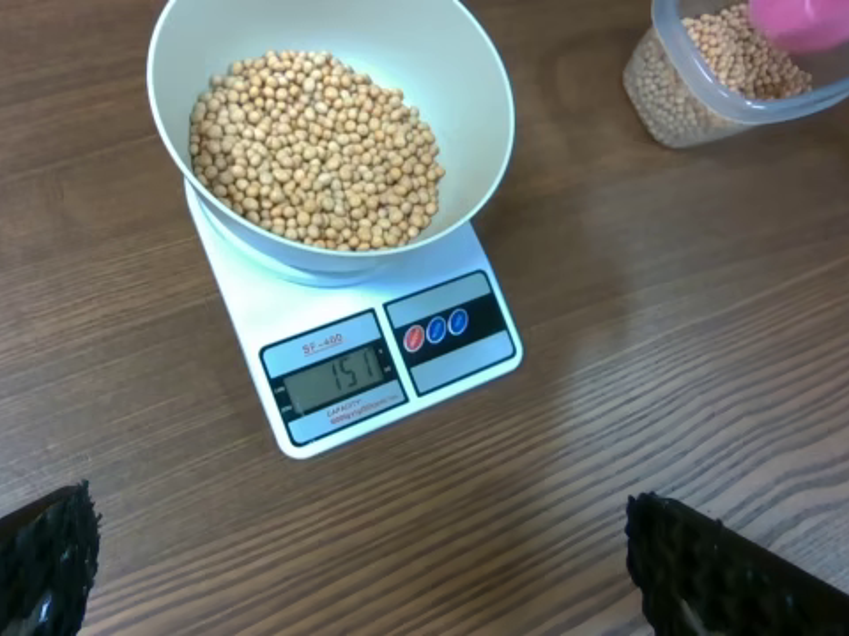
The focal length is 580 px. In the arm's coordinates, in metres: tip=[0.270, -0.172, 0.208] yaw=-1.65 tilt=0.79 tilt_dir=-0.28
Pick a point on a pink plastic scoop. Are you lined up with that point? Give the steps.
Pink plastic scoop: pixel (802, 36)
Where the gripper would land if it went straight down: (293, 508)
Gap right in the picture ≈ 0.307 m
Gap up in the picture ≈ 0.290 m
Picture right, in the arm's axes = (cos(yaw), sin(yaw)) = (cos(-1.65), sin(-1.65)) = (-0.079, -0.997)
Picture up, in the arm's axes = (-sin(yaw), cos(yaw)) = (0.997, -0.079)
Move = gap right × picture right + gap up × picture up = 0.307 × (-0.079, -0.997) + 0.290 × (0.997, -0.079) = (0.265, -0.329) m
Target = tip + move = (0.270, -0.172) + (0.265, -0.329) = (0.535, -0.501) m
Length of the move = √(0.265² + (-0.329)²) = 0.422 m
Lined up (within 0.02 m)? 0.422 ≥ 0.02, so no
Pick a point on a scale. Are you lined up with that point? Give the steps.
Scale: pixel (368, 343)
Where the gripper would land if it went straight down: (293, 508)
Gap right in the picture ≈ 0.036 m
Gap up in the picture ≈ 0.086 m
Picture right, in the arm's axes = (cos(yaw), sin(yaw)) = (cos(-1.65), sin(-1.65)) = (-0.079, -0.997)
Picture up, in the arm's axes = (-sin(yaw), cos(yaw)) = (0.997, -0.079)
Move = gap right × picture right + gap up × picture up = 0.036 × (-0.079, -0.997) + 0.086 × (0.997, -0.079) = (0.083, -0.043) m
Target = tip + move = (0.270, -0.172) + (0.083, -0.043) = (0.353, -0.215) m
Length of the move = √(0.083² + (-0.043)²) = 0.093 m
Lined up (within 0.02 m)? 0.093 ≥ 0.02, so no
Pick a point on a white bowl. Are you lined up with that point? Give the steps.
White bowl: pixel (416, 43)
Where the gripper would land if it went straight down: (293, 508)
Gap right in the picture ≈ 0.051 m
Gap up in the picture ≈ 0.243 m
Picture right, in the arm's axes = (cos(yaw), sin(yaw)) = (cos(-1.65), sin(-1.65)) = (-0.079, -0.997)
Picture up, in the arm's axes = (-sin(yaw), cos(yaw)) = (0.997, -0.079)
Move = gap right × picture right + gap up × picture up = 0.051 × (-0.079, -0.997) + 0.243 × (0.997, -0.079) = (0.238, -0.070) m
Target = tip + move = (0.270, -0.172) + (0.238, -0.070) = (0.508, -0.242) m
Length of the move = √(0.238² + (-0.070)²) = 0.248 m
Lined up (within 0.02 m)? 0.248 ≥ 0.02, so no
